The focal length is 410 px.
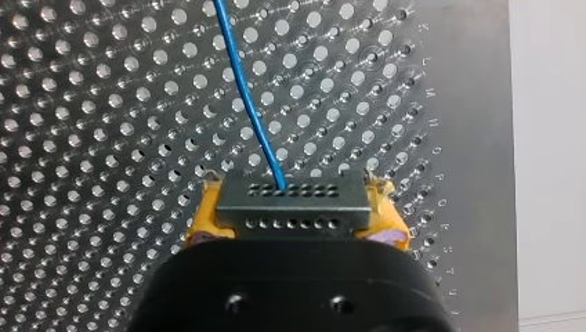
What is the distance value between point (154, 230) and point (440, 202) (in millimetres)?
223

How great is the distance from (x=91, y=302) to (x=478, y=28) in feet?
1.192

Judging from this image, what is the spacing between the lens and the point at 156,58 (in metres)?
0.272

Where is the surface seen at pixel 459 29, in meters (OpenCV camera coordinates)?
(0.109, -0.097, 0.275)

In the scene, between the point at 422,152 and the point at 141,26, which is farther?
the point at 422,152

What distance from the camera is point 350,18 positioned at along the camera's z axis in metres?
0.275

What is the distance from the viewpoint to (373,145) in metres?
0.310

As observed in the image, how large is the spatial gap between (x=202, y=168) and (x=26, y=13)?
0.145 m

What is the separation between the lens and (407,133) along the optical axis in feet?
1.000

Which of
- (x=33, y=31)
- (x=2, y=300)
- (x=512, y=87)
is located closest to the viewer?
(x=33, y=31)

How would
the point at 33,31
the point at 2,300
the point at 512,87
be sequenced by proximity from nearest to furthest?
the point at 33,31, the point at 512,87, the point at 2,300

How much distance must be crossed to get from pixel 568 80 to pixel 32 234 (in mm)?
413

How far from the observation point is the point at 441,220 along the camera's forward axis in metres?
0.331

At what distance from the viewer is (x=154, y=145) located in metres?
0.294

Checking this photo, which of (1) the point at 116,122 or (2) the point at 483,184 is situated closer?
(1) the point at 116,122

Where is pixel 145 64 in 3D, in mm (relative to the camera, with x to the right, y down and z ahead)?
(-97, -74, 273)

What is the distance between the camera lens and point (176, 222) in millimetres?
320

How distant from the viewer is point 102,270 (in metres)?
0.339

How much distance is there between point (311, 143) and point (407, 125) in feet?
0.232

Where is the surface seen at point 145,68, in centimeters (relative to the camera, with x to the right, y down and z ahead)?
(-9.8, -7.1, 27.4)

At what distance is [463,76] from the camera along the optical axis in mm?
287

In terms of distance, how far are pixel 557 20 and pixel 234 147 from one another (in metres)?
0.240

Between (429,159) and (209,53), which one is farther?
(429,159)
